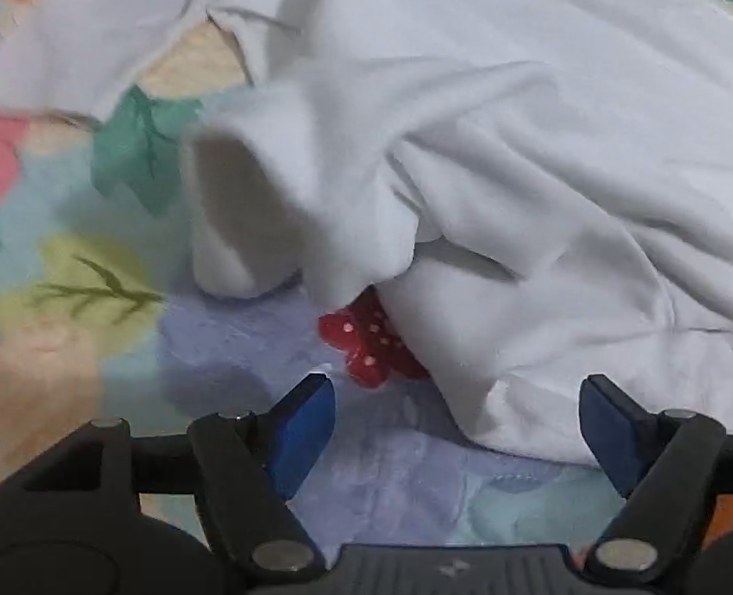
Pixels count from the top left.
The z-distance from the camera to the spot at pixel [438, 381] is 0.188 metres.
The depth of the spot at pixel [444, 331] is 0.185 metres.
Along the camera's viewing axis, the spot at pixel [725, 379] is 0.205 metres out.
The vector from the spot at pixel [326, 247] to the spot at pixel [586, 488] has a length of 0.118 metres.
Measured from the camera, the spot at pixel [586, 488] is 0.181 metres away.
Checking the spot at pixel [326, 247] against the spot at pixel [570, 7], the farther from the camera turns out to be the spot at pixel [570, 7].
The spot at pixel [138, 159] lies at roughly 0.234 metres from the camera.
